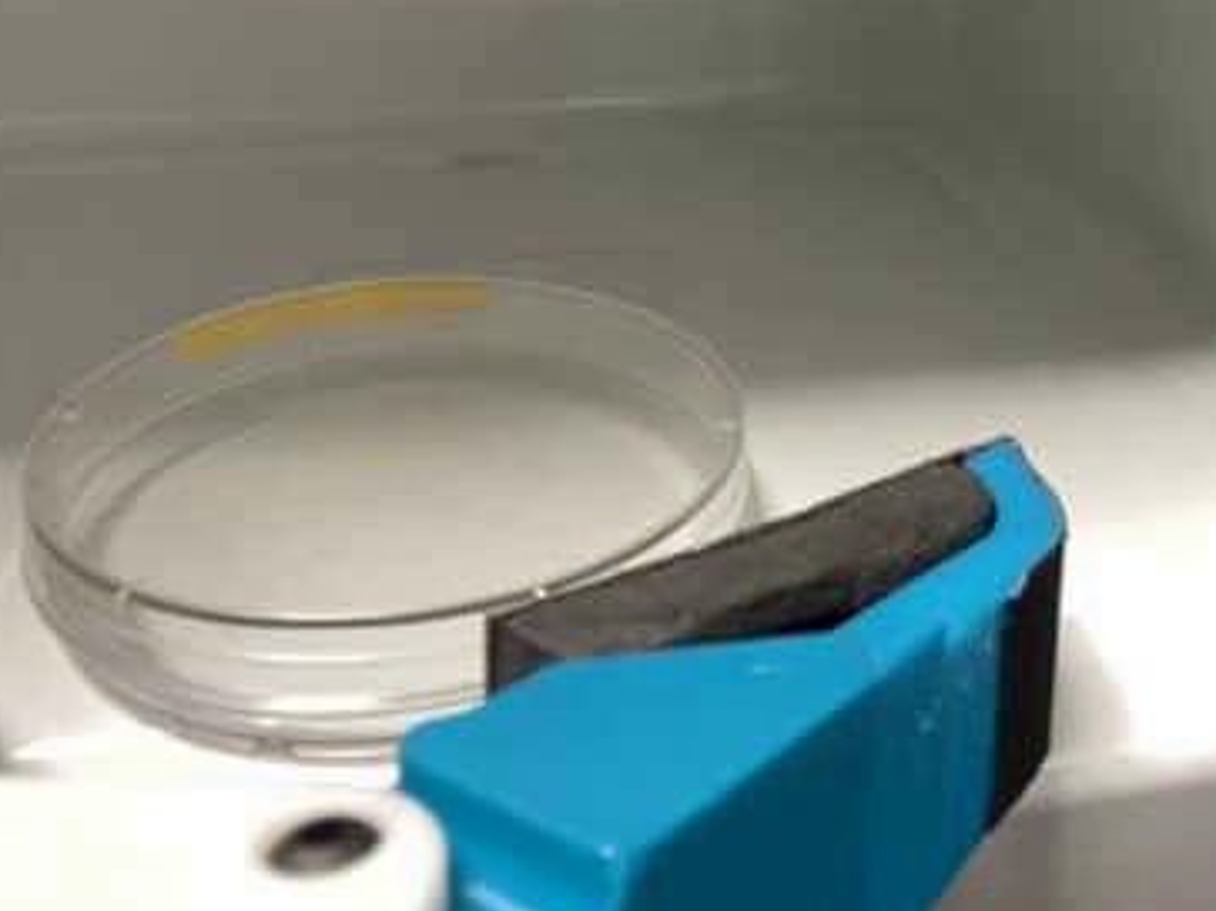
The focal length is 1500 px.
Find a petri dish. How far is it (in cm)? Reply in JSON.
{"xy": [286, 507], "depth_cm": 22.7}
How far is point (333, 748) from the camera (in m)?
0.183
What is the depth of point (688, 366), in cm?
24.3
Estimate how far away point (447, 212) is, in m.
0.364
